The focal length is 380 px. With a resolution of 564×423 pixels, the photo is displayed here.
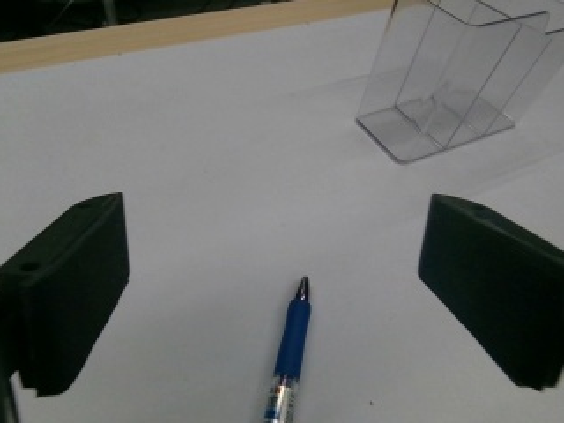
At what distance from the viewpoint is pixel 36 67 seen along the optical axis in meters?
0.34

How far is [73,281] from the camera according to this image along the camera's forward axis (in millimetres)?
71

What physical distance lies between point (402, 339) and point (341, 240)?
0.212 feet

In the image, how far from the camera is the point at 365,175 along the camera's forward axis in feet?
0.90

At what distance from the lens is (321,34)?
40.1cm

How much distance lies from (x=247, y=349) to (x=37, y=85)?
274 mm

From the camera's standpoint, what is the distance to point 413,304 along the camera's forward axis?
21.5 cm

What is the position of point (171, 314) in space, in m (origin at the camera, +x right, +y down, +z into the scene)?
(-0.057, 0.053, 0.193)

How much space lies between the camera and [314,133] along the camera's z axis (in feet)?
0.98

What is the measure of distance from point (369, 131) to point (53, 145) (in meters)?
0.23

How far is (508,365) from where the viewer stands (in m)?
0.08

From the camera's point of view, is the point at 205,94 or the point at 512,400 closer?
the point at 512,400

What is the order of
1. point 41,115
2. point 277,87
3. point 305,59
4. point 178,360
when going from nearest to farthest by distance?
point 178,360 → point 41,115 → point 277,87 → point 305,59

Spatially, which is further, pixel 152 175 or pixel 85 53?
pixel 85 53

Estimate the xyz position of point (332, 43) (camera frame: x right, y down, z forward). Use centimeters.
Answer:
(5.0, -17.1, 39.2)

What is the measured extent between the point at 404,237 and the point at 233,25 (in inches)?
12.93

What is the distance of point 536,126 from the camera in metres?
0.34

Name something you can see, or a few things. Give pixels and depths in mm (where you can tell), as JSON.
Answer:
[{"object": "clear box", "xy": [467, 74]}, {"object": "pen", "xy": [291, 339], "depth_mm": 184}]
